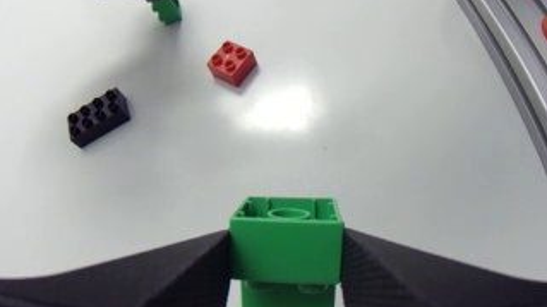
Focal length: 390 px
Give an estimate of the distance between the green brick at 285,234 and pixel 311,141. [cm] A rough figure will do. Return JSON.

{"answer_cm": 21}

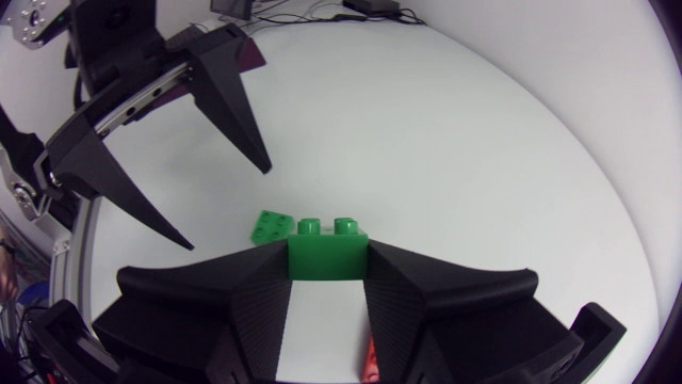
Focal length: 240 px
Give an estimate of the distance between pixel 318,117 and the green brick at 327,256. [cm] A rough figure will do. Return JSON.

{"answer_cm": 27}

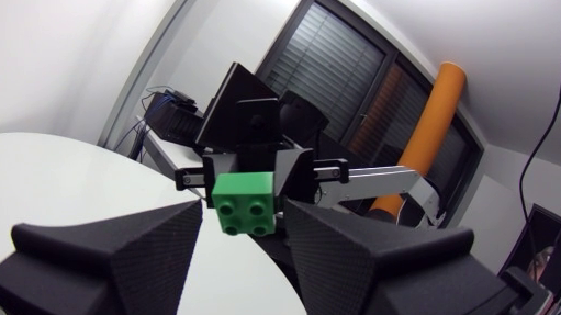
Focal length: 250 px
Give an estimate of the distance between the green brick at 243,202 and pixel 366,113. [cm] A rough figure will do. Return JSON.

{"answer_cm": 306}

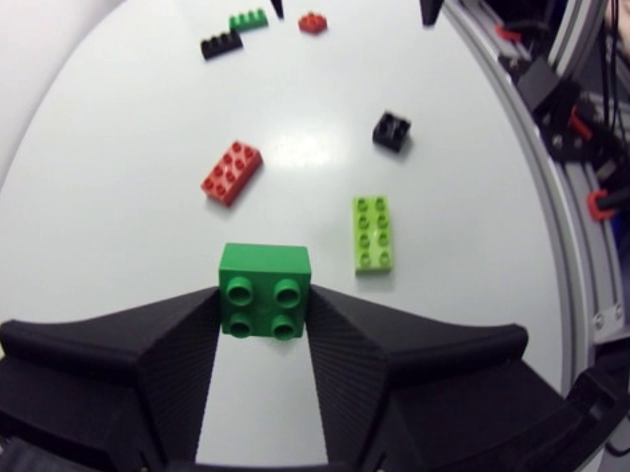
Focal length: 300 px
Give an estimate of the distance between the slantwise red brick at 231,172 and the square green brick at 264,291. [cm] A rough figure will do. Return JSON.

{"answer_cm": 20}

